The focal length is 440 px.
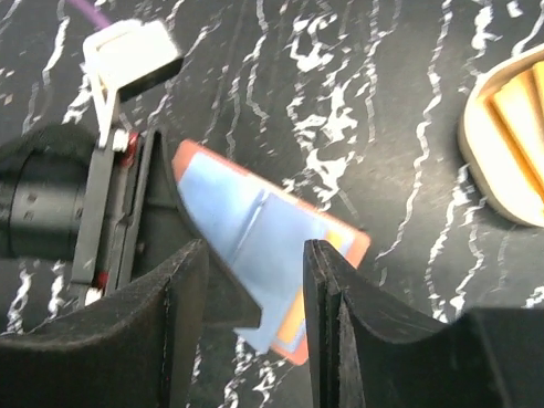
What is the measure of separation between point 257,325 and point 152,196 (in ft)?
0.301

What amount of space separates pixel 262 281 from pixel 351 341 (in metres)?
0.234

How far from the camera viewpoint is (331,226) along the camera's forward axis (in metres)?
0.305

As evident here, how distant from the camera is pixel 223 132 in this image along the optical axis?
1.097 feet

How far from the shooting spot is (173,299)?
0.334 ft

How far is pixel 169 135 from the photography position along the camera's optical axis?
13.63 inches

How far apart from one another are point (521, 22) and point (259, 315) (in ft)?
0.841

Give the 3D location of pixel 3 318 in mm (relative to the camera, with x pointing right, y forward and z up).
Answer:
(-232, 378, -100)

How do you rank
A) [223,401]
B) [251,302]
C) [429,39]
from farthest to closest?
[223,401] > [429,39] > [251,302]

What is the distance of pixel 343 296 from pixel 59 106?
0.361 metres

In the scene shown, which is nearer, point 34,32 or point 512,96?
point 512,96

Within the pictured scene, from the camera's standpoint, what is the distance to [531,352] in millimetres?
33

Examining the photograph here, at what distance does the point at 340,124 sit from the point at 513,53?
12.4 cm

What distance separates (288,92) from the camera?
1.061 ft

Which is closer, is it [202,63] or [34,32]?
[202,63]

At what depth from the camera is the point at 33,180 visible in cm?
21.3

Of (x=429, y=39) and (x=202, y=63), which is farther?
(x=202, y=63)

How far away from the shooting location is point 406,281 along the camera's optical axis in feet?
0.967

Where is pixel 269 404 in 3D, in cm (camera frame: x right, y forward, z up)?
(-0.2, 31.5, -14.4)

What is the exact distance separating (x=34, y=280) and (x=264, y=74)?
25.9cm

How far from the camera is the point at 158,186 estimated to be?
0.215 metres

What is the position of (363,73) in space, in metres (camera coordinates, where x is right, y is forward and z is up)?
(0.066, 0.310, 0.094)

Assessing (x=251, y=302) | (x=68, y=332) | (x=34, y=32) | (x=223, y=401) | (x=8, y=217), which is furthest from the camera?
(x=34, y=32)
